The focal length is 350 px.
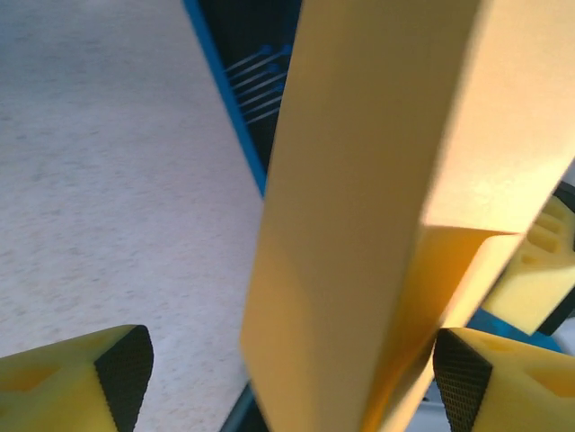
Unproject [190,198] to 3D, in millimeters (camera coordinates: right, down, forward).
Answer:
(-132, -23, 475)

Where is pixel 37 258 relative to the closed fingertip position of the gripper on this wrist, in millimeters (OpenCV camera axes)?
(-201, 0, 184)

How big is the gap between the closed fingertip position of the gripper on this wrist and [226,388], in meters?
0.39

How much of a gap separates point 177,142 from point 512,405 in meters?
0.48

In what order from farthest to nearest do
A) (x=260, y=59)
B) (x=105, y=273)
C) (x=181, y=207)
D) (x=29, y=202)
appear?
(x=260, y=59) > (x=181, y=207) > (x=105, y=273) > (x=29, y=202)

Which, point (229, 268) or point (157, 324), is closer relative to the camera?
point (157, 324)

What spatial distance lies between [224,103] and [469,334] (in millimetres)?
629

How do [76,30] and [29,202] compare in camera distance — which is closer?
[29,202]

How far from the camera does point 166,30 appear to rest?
54.0cm

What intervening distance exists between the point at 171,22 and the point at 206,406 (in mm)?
559

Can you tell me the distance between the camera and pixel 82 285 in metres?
0.30

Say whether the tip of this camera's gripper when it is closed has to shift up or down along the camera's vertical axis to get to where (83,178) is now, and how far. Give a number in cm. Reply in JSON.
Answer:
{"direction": "up", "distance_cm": 7.0}

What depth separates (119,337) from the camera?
0.262 feet

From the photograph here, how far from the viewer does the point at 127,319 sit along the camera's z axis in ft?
1.09

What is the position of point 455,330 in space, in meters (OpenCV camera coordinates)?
(0.041, 0.028, 0.084)

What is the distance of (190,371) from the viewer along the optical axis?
0.39 meters

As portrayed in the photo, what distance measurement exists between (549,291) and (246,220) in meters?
0.51

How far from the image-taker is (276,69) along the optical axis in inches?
26.53

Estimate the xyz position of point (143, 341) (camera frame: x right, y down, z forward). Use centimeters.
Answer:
(-3.7, 3.2, 8.9)

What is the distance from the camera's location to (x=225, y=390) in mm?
429

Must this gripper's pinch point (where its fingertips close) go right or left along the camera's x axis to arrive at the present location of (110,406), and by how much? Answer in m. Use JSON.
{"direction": "left", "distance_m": 0.039}

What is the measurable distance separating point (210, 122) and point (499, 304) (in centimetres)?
53.9

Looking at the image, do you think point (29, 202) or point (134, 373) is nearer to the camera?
point (134, 373)

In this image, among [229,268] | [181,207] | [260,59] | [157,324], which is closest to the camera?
[157,324]

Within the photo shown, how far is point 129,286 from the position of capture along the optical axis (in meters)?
0.35

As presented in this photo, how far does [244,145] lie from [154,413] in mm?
482

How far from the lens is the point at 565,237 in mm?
121
